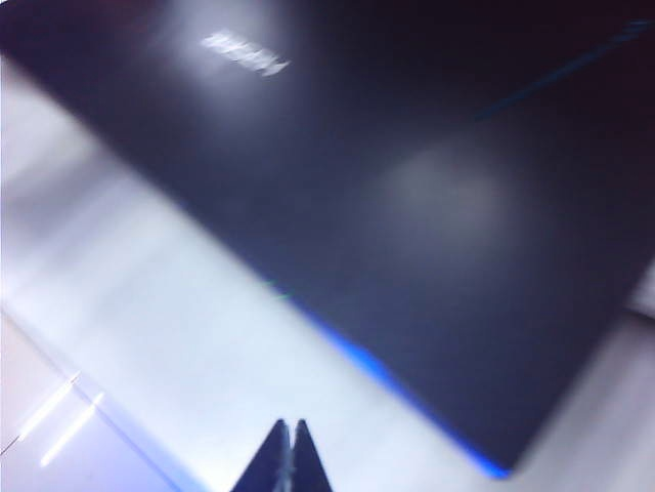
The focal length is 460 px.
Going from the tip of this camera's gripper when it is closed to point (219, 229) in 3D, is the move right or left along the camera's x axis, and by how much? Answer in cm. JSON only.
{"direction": "left", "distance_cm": 3.1}

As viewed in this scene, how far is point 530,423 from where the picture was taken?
0.373ft

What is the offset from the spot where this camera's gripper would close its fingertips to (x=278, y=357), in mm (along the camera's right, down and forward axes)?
(-13, 8, 93)

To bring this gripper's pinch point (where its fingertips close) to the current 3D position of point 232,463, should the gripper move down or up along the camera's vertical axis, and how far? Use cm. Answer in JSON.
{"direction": "down", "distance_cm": 4.2}

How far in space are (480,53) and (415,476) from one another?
0.167 metres

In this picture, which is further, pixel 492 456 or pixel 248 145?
pixel 248 145

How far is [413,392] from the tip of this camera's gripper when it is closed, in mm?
40

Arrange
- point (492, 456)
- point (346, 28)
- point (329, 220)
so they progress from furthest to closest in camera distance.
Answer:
point (346, 28)
point (329, 220)
point (492, 456)

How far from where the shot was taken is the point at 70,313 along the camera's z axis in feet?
0.709

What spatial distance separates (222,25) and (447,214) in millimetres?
163

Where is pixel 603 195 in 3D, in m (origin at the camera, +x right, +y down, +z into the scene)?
(0.085, -0.016, 0.148)

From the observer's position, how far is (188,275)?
21.7cm

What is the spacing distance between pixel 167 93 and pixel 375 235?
126 millimetres

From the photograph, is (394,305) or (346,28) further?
(346,28)

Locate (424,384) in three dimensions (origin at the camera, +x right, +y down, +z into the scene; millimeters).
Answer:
(24, 37, 122)

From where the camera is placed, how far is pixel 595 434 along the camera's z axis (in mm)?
150

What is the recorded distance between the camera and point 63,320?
0.704ft

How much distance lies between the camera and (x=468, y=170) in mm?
162

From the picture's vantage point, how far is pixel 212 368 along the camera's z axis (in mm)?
189

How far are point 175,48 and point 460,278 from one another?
185 millimetres

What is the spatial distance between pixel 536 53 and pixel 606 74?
2.8 centimetres

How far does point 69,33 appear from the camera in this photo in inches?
10.16

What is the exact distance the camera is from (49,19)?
0.889ft

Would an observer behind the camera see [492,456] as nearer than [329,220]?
Yes

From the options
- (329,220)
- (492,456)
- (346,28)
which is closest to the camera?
(492,456)

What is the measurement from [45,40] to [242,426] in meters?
0.234

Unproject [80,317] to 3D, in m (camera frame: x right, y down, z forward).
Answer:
(-0.116, 0.033, 0.214)
